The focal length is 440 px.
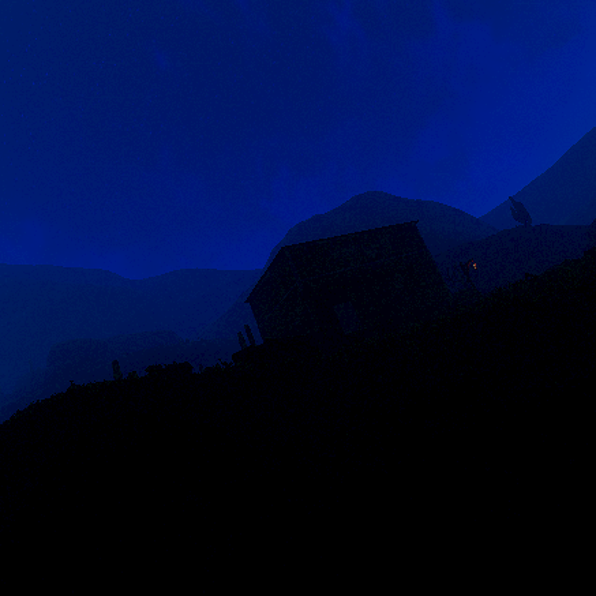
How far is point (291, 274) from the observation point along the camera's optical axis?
24848 millimetres

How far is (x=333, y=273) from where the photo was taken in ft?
83.0

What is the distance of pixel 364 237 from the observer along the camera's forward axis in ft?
88.8

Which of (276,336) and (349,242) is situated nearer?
(349,242)

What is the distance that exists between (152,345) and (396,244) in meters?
48.9

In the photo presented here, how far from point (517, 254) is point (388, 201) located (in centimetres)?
3816

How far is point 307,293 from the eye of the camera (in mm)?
23663

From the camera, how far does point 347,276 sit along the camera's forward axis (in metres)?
25.6

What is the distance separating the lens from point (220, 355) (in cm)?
5423

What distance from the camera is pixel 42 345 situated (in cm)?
8357

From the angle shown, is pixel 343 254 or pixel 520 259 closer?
pixel 343 254

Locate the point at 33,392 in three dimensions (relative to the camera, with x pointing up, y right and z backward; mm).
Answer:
(-10715, -30627, -54297)

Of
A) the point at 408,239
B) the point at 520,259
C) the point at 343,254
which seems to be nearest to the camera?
the point at 343,254

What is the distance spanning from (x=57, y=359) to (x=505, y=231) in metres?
56.7

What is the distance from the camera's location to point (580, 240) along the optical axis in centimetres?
4235

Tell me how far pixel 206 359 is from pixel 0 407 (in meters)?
24.1

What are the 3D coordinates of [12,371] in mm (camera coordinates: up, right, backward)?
(-12011, -47562, -78078)

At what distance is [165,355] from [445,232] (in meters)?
39.0

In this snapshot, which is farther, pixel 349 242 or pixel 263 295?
pixel 263 295

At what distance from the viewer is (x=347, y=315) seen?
3400 cm

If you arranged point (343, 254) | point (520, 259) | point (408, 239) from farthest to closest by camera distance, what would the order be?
point (520, 259) → point (408, 239) → point (343, 254)

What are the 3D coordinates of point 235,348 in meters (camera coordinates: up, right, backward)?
(-6.23, -7.79, -56.79)

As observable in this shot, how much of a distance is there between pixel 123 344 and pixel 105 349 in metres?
2.30
